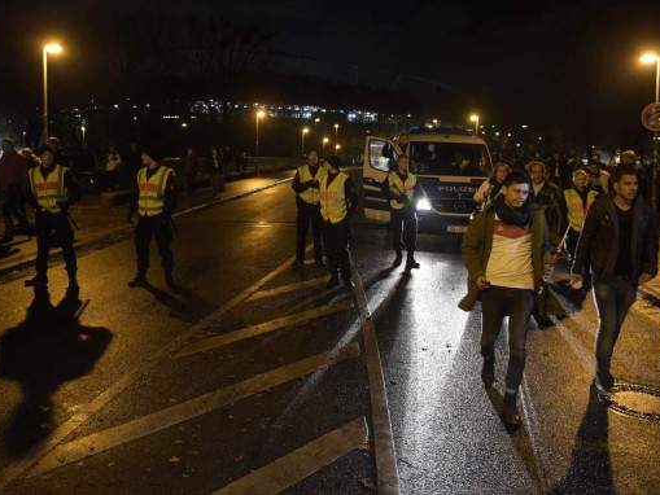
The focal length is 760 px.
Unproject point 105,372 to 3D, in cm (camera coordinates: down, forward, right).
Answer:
(106, 652, -190)

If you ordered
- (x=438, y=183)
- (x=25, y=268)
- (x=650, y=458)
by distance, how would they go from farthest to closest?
(x=438, y=183), (x=25, y=268), (x=650, y=458)

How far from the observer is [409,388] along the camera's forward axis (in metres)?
6.09

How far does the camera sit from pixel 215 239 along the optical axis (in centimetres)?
1565

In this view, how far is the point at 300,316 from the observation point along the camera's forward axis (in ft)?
28.2

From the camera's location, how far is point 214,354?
7.03 m

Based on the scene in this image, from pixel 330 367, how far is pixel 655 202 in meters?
15.9

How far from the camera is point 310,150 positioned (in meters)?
11.4

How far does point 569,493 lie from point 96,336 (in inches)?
200

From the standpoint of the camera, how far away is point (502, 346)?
289 inches

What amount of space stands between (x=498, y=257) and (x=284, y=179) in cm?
3553

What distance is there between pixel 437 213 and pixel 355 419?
1023 centimetres

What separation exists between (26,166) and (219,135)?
5346cm

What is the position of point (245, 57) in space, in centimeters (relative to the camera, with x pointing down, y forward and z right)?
(-1532, 6164, -679)

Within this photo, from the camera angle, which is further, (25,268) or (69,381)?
(25,268)

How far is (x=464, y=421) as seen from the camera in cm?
536

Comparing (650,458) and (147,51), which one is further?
(147,51)

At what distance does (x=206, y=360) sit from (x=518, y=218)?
10.1 ft

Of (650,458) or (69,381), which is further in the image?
(69,381)

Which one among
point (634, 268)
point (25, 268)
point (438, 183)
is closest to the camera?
point (634, 268)

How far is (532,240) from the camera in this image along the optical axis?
17.8ft

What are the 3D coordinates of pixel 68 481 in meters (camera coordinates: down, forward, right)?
(1.34, 4.41, -1.50)

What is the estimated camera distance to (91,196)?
24361 mm
